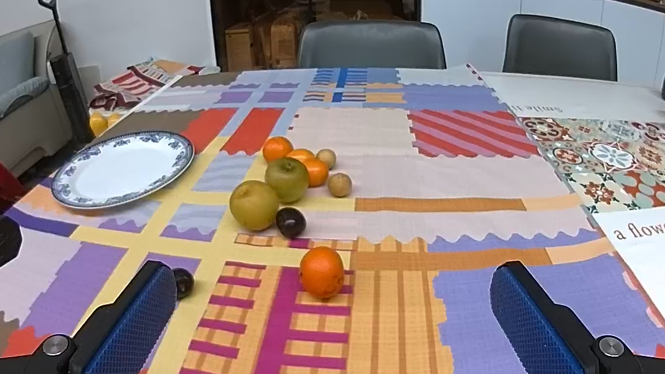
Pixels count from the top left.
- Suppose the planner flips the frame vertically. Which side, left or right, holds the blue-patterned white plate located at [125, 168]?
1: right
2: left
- 2
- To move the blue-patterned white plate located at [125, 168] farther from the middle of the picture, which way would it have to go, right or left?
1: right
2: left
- 2
